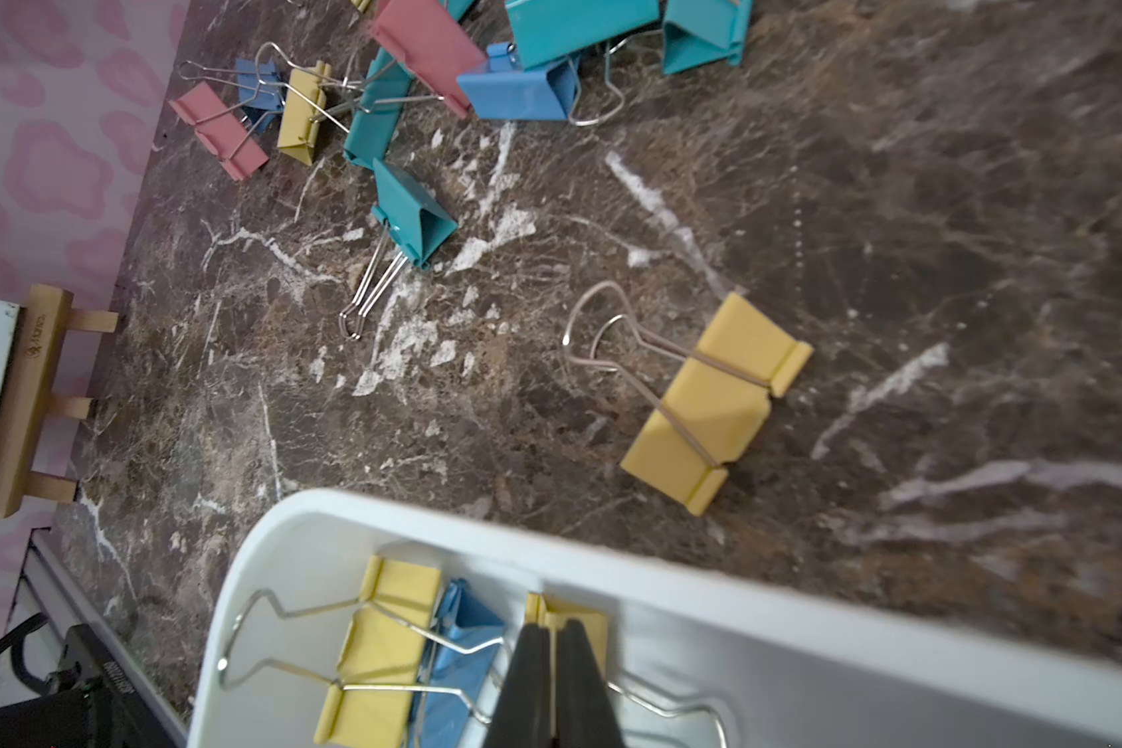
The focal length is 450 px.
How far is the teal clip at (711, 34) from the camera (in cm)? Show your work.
Physical size ≈ 2.6 cm
Edges: (663, 34), (746, 34)
Apparent size = 746 - 663 = 83 px
Depth = focal length * physical size / apparent size = 450 * 2.6 / 83 = 14.1 cm
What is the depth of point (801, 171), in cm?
12.8
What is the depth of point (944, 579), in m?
0.098
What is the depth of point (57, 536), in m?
0.436
